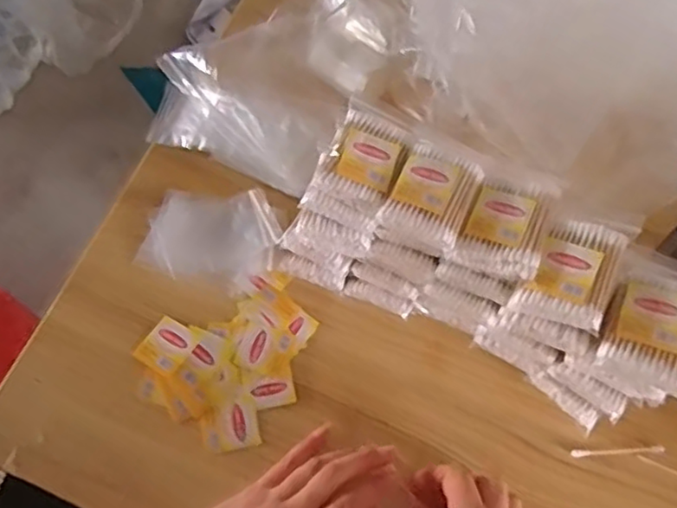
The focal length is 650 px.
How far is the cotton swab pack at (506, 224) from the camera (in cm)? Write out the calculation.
Endpoints: (520, 175), (486, 274)
Physical size ≈ 7.5 cm
Size in pixels = sqrt((520 - 486)^2 + (274 - 175)^2) = 105 px
Depth = focal length * physical size / size in pixels = 650 * 7.5 / 105 = 46.4 cm
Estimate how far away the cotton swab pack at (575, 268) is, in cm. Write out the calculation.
Endpoints: (588, 221), (550, 321)
Physical size ≈ 7.4 cm
Size in pixels = sqrt((588 - 550)^2 + (321 - 221)^2) = 107 px
Depth = focal length * physical size / size in pixels = 650 * 7.4 / 107 = 45.0 cm
